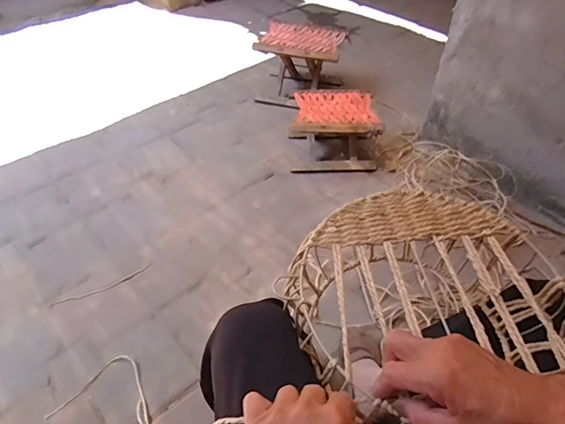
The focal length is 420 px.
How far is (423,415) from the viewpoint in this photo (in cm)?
32.3

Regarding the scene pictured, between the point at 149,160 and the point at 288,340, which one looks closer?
the point at 288,340

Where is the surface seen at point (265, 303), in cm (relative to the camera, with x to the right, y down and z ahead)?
(-2.0, 10.5, 48.5)

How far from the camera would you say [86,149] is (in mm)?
1472

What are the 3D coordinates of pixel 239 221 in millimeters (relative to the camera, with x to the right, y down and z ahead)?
(-127, 29, 1259)

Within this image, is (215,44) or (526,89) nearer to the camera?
(526,89)

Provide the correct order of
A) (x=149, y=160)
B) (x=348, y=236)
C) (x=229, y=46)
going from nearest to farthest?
(x=348, y=236), (x=149, y=160), (x=229, y=46)

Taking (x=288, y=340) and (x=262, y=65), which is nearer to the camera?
(x=288, y=340)

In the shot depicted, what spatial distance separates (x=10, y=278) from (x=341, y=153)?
1.091 metres

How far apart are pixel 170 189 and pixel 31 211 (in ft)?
1.324

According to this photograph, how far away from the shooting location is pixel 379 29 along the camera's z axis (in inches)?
95.50

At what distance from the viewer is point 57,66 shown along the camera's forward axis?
1950mm

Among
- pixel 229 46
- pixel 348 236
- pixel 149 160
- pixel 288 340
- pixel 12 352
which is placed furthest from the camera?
pixel 229 46

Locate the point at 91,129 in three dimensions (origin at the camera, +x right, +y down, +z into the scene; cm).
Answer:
(-76.7, -33.1, 169.7)

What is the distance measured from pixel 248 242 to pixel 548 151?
919mm

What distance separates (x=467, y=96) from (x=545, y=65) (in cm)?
22.4

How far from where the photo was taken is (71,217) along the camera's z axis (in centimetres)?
125.7

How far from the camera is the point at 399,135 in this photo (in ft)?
5.289

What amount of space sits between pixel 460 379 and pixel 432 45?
2.455 m

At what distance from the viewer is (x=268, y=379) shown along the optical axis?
388mm

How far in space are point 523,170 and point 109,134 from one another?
4.652ft

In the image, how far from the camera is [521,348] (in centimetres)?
40.9

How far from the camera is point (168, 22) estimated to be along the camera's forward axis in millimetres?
2355
